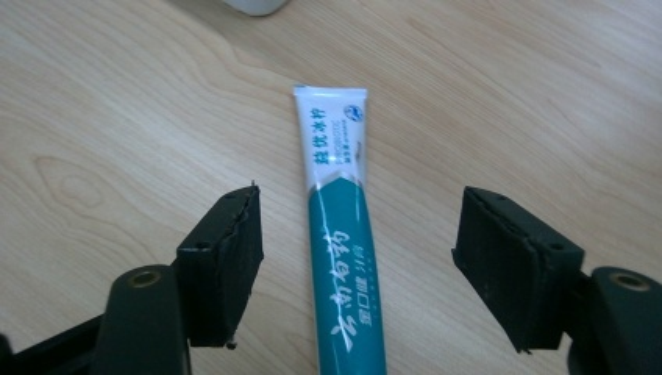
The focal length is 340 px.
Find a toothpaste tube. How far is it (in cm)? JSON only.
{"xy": [331, 107], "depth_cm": 20.2}
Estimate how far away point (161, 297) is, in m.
0.06
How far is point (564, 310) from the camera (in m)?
0.07
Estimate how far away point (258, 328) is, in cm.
17.0
